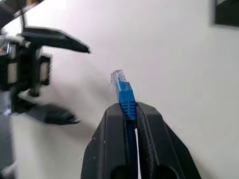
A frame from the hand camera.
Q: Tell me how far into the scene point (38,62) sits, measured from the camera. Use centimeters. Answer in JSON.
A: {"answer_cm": 19.6}
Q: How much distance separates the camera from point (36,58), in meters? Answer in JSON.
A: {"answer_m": 0.191}
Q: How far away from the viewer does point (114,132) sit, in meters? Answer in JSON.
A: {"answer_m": 0.069}
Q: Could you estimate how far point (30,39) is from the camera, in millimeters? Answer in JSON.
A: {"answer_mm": 186}
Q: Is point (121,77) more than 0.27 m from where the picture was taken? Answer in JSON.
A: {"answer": false}
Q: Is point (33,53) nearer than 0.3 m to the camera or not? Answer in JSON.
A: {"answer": true}
